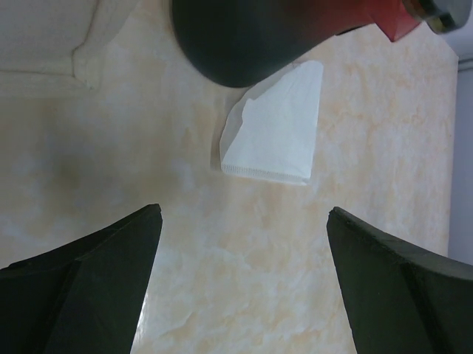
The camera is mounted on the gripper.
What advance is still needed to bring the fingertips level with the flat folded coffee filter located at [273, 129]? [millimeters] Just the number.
102
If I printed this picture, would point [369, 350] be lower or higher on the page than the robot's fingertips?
Lower
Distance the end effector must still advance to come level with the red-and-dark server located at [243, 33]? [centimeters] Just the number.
8.5
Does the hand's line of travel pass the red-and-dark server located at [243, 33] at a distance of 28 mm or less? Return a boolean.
False
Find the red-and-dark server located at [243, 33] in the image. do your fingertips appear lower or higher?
Lower
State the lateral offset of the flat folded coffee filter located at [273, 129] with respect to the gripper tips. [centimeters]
2.6 right
